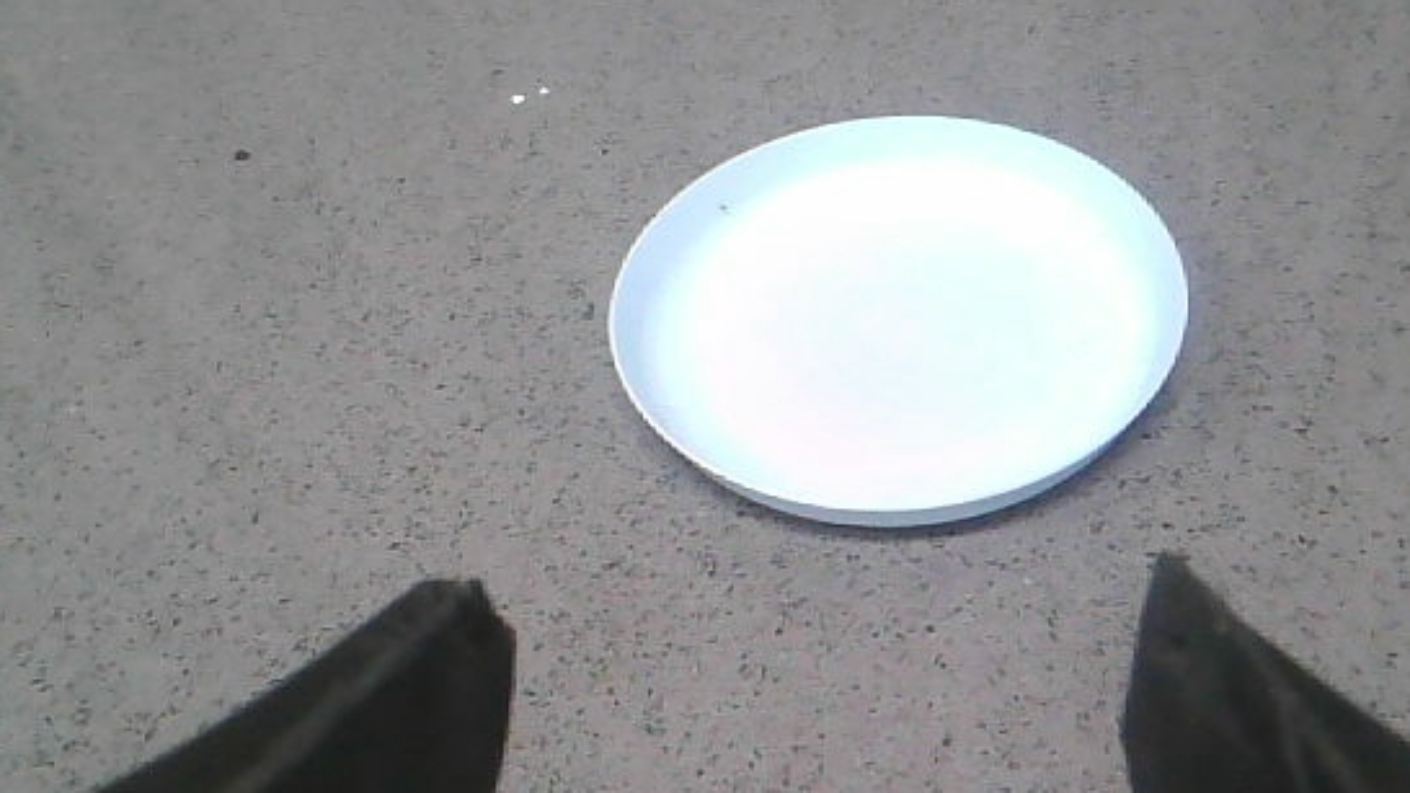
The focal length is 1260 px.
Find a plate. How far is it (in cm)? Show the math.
Position in the image: (889, 321)
Edges: (610, 321), (1184, 321)
Span in the image = 1184 - 610 = 574 px
True span ≈ 18.1 cm
Depth = focal length × true span / span in the image = 1260 × 18.1 / 574 = 39.7 cm
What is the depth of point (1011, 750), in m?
0.32
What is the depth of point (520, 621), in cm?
35.4
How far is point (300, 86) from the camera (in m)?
0.56
